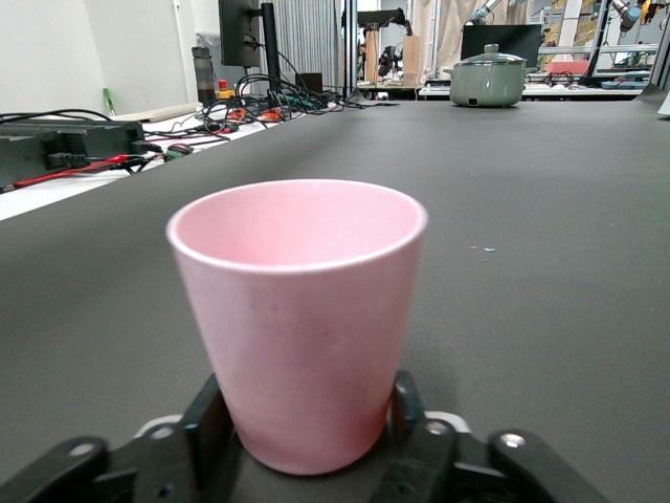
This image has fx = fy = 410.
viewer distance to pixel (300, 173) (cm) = 52.3
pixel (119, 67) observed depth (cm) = 255.0
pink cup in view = yes
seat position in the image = seat not found
